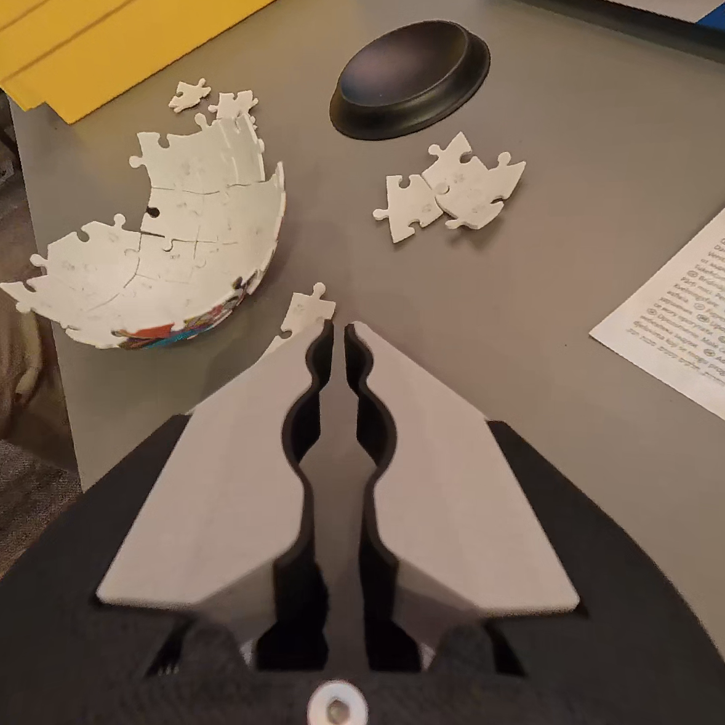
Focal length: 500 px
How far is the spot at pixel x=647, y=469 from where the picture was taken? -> Maybe 0.147 m.
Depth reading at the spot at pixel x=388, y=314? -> I'd estimate 0.207 m.
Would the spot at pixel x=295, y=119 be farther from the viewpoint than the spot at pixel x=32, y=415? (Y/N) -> N
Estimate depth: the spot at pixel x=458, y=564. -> 0.069 m or so.
